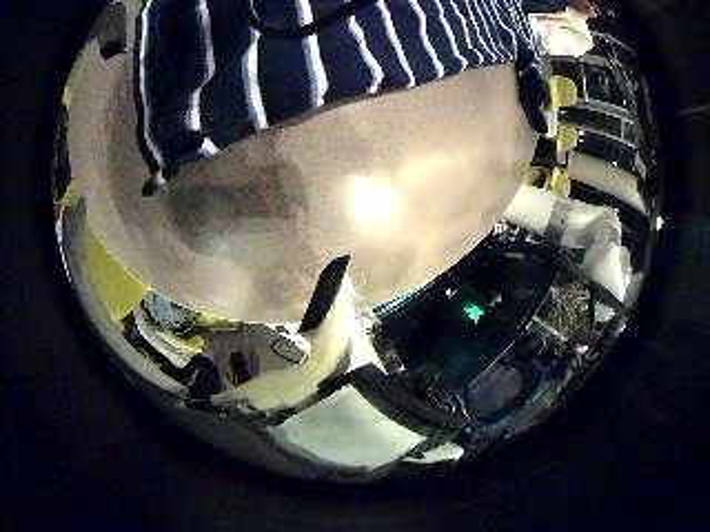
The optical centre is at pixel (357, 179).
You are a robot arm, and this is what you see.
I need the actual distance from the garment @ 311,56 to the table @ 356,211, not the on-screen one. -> 8.7 centimeters
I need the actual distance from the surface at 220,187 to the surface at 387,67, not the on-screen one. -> 11.1 centimeters
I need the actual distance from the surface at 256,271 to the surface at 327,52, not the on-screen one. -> 13.2 centimeters
